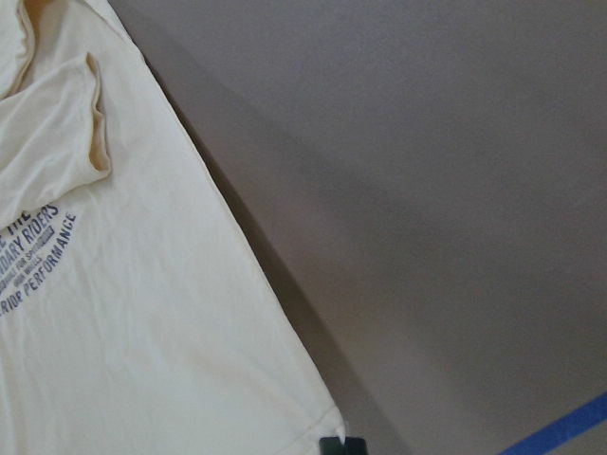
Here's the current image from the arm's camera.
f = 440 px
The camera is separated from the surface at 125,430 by 0.302m.
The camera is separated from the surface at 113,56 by 0.313m.
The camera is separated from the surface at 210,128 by 0.286m.
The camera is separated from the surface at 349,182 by 0.250m.
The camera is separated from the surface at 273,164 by 0.268m.
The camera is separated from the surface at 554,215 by 0.212m.
